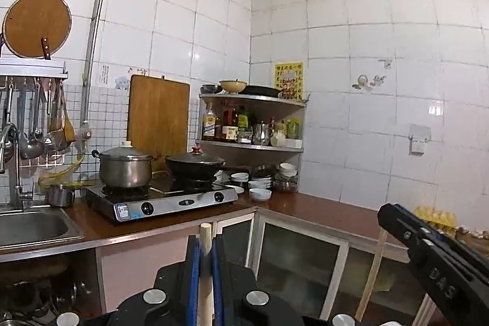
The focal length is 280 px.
Operator: What's the distance from my viewpoint to the pot at 126,166? Roughly is fine. Answer in a sentence.
Robot: The pot at 126,166 sits about 115 cm away.
Operator: Could a parallel gripper set to 10 cm close around the pot at 126,166? Reply YES or NO.
Robot: NO.
Operator: Give me the range from the camera to the gas stove at 165,196. Roughly is fine. Tell me briefly.
Robot: About 121 cm from the camera.
Operator: Can you estimate how far the pot at 126,166 is from the gas stove at 165,196? Roughly is fine. Answer in a sentence.
Robot: The distance is about 22 cm.
